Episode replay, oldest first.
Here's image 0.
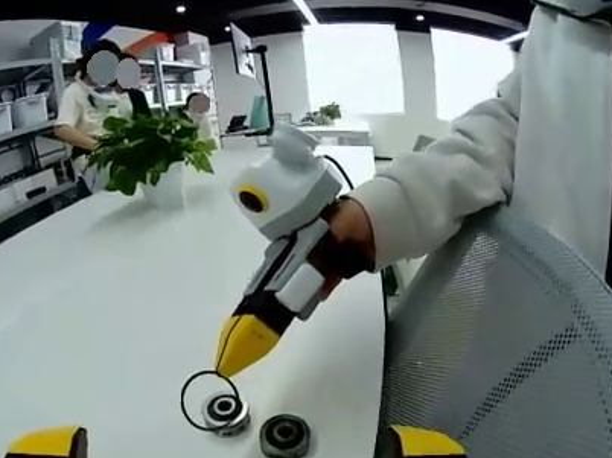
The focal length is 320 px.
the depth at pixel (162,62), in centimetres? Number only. 323.3
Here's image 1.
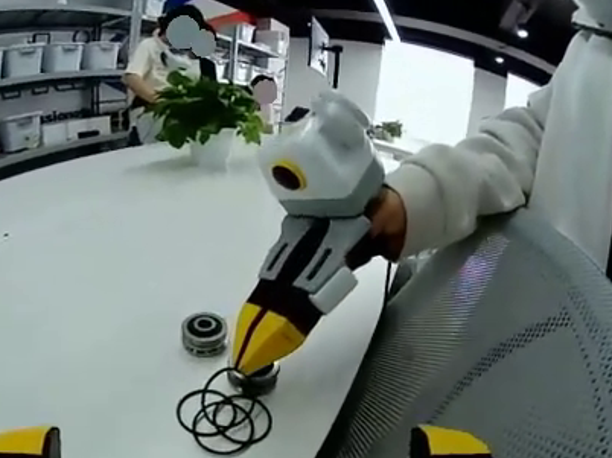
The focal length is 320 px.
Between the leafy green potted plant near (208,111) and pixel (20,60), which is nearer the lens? leafy green potted plant near (208,111)
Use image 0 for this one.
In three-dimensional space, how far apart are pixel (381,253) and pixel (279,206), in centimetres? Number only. 10.0
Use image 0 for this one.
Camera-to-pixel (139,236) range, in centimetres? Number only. 67.7
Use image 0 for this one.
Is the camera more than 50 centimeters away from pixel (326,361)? No.
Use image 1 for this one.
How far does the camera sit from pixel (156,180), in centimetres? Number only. 76.0
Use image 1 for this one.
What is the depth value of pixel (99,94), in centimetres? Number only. 240.4
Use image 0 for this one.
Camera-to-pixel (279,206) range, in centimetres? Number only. 24.6
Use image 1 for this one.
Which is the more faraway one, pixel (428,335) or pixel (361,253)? pixel (428,335)
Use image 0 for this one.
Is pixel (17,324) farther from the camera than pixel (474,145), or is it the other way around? pixel (17,324)
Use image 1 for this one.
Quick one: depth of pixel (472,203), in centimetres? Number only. 27.9
